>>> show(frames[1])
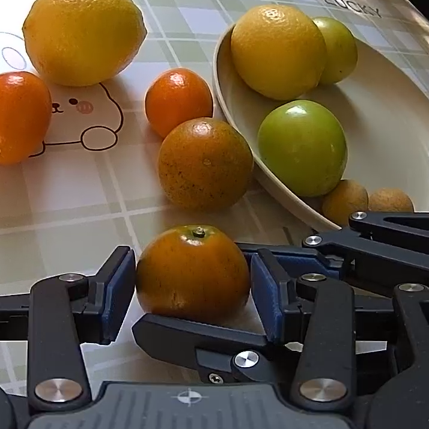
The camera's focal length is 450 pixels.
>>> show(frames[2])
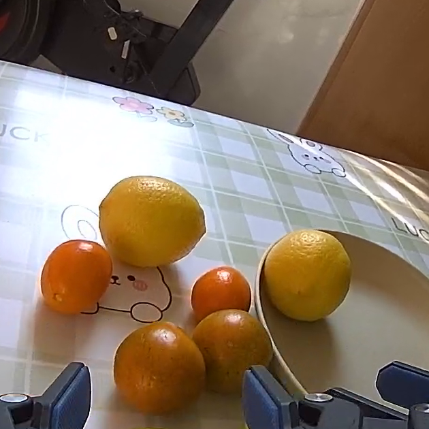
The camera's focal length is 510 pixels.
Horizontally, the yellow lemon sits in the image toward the left.
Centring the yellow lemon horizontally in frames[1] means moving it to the right.
